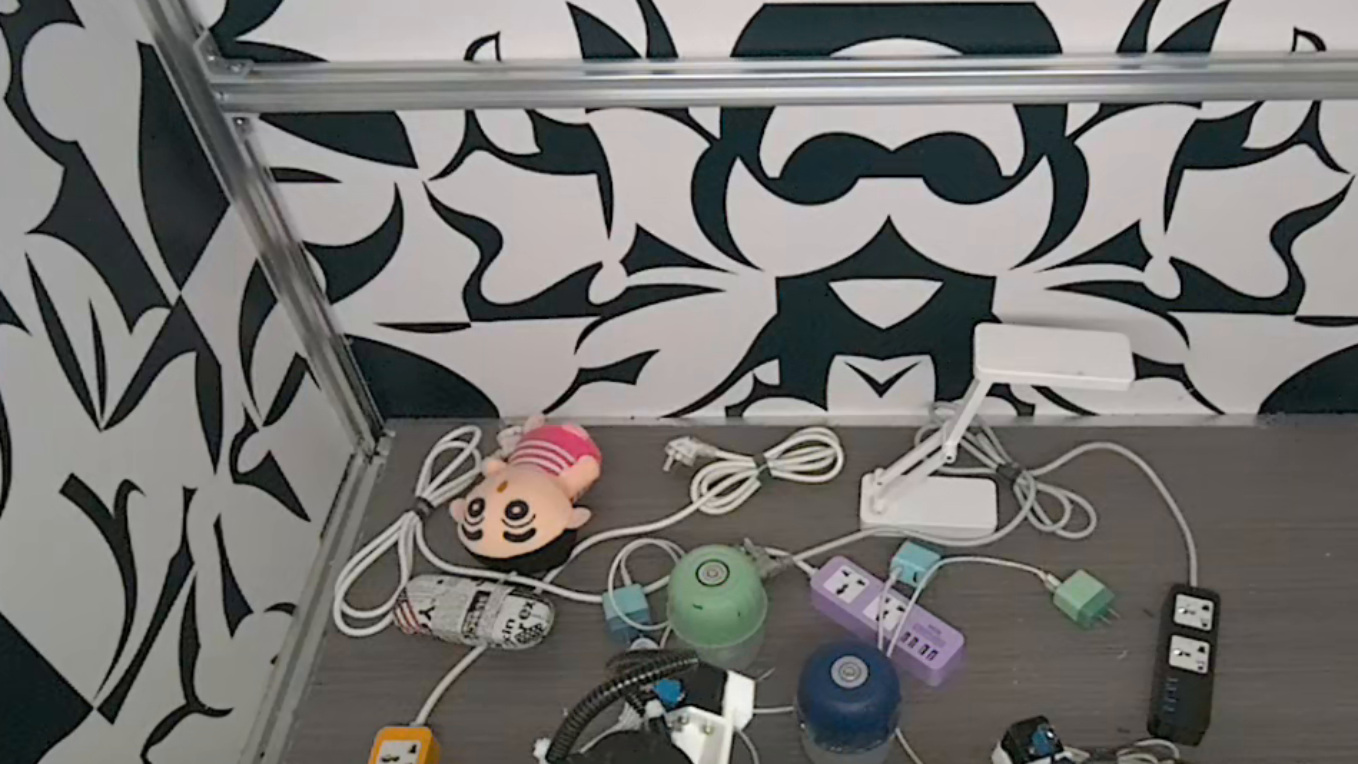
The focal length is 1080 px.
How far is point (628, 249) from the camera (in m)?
1.09
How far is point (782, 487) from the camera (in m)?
1.16
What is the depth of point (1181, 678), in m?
0.98
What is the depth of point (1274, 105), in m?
0.98
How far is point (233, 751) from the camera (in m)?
1.02
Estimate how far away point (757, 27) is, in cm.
91.2
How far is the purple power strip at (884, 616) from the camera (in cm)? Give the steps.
Physical size ≈ 18.1 cm
Edge pixels: (809, 563), (960, 668)
Apparent size = √((960 − 809)² + (668 − 563)²) = 184 px
Distance = focal length × physical size / apparent size = 1080 × 18.1 / 184 = 106.2 cm
